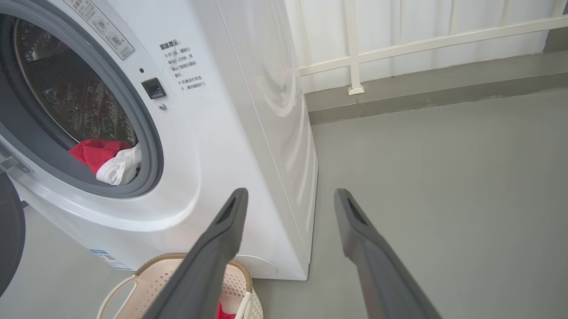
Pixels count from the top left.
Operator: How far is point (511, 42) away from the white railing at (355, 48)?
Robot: 74.5 cm
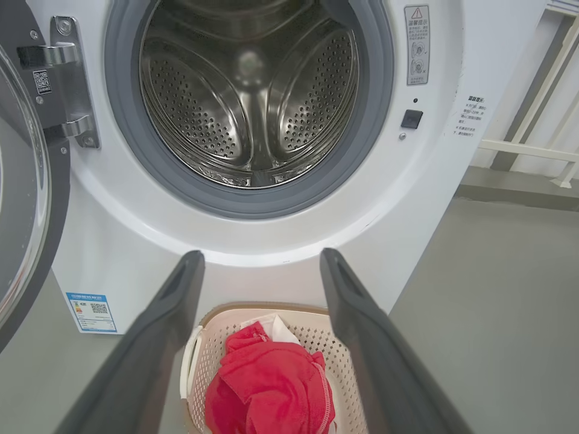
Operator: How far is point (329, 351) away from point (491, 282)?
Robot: 76.2 cm
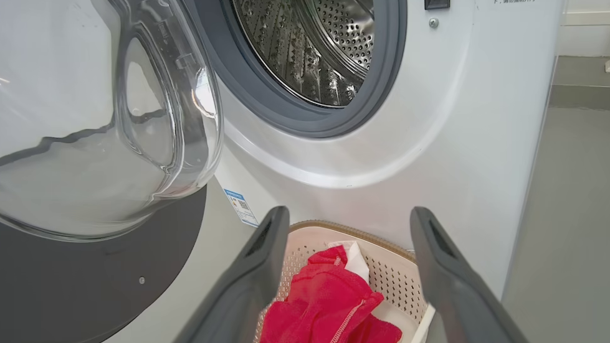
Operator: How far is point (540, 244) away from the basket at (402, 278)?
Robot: 32.4 cm
